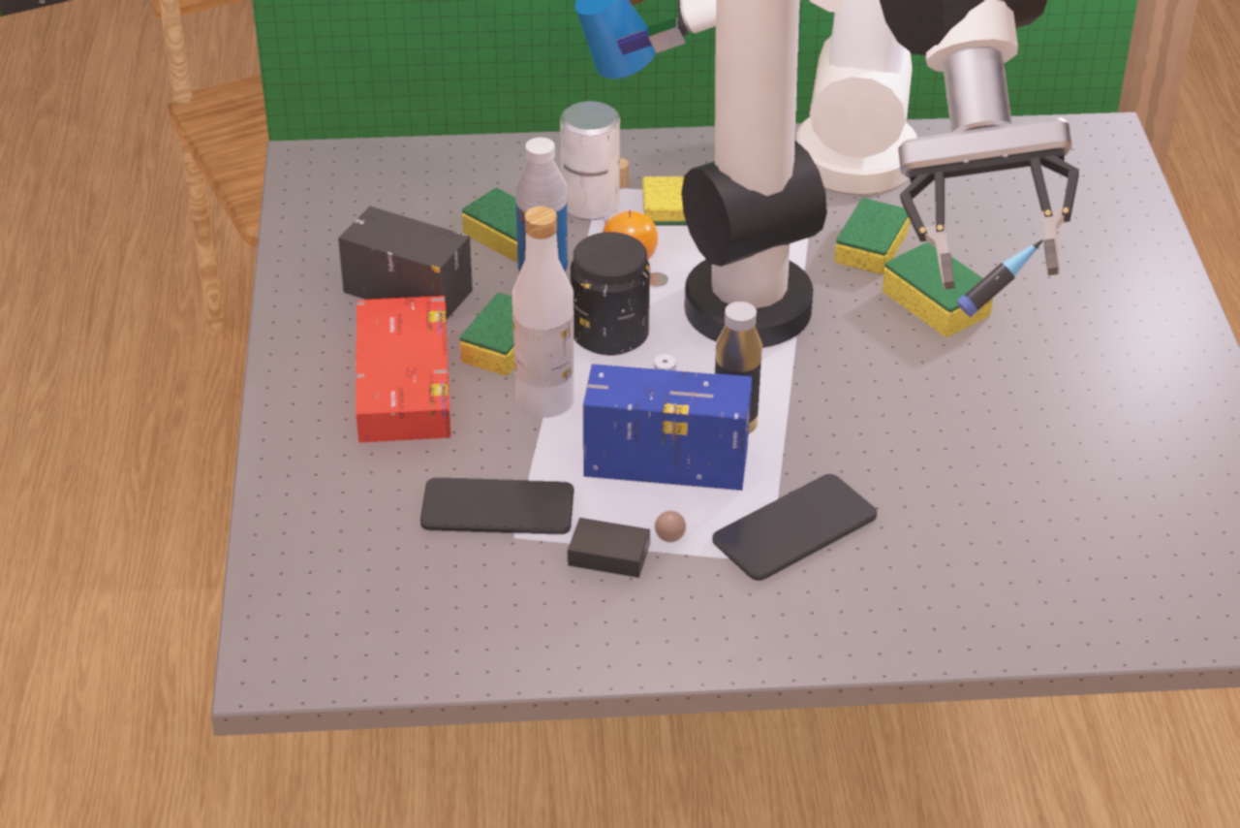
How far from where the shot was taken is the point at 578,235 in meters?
2.49

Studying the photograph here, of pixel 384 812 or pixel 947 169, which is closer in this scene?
pixel 947 169

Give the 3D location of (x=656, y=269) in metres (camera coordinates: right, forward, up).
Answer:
(0.040, 2.438, 0.160)

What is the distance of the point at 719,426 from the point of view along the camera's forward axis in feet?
6.93

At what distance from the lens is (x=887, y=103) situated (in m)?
2.47

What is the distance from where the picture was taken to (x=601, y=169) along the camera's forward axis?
8.067 ft

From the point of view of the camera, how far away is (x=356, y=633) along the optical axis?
2.02 m

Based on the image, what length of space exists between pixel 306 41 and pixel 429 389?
63.4cm

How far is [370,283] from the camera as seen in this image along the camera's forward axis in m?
2.37

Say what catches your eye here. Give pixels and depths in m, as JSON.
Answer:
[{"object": "bottle", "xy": [542, 323], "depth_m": 2.166}, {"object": "cup", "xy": [606, 33], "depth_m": 2.498}]

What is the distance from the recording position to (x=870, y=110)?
8.139 ft

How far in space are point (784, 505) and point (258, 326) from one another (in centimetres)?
61.8

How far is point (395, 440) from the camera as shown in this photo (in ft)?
7.28

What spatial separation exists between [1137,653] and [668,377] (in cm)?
51.4

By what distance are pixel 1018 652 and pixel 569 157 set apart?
797 millimetres

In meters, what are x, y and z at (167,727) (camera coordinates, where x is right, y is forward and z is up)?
(-0.626, 3.045, -0.433)

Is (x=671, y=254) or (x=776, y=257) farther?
(x=671, y=254)

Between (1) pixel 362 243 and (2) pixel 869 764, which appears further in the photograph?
(2) pixel 869 764
